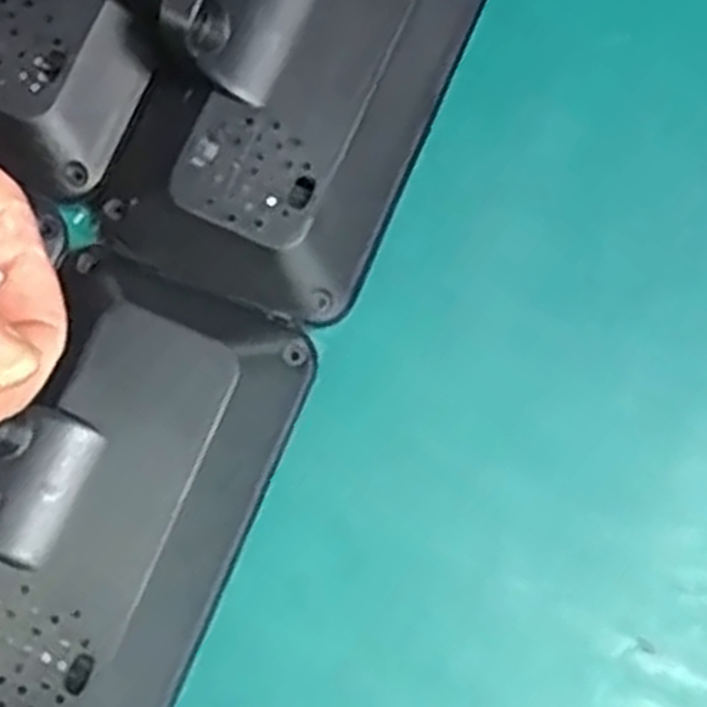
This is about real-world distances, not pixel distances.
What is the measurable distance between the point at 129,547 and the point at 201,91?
0.149 metres

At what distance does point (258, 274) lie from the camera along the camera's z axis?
1.182ft

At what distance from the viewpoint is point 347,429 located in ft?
1.240

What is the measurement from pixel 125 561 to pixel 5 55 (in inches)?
6.70

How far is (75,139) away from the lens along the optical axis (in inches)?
14.06

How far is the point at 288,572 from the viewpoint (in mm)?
366

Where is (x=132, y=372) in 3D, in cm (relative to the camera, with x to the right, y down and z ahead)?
(-6.9, 0.6, 34.1)

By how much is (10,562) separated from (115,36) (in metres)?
0.175

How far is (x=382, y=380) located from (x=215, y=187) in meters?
0.089

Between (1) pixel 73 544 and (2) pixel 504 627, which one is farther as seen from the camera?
(2) pixel 504 627

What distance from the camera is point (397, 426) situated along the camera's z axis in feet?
1.251

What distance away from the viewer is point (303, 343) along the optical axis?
36.0 centimetres

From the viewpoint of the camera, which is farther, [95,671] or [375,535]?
[375,535]

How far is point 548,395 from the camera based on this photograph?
1.276ft

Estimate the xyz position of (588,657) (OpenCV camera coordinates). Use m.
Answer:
(0.075, 0.097, 0.371)

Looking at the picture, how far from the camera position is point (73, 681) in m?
0.327

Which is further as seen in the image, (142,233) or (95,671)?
(142,233)

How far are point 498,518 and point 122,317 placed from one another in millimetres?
142

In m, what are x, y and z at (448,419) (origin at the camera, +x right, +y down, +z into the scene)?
(0.032, 0.022, 0.384)

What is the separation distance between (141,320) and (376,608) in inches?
4.79

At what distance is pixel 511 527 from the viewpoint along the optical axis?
1.239 ft
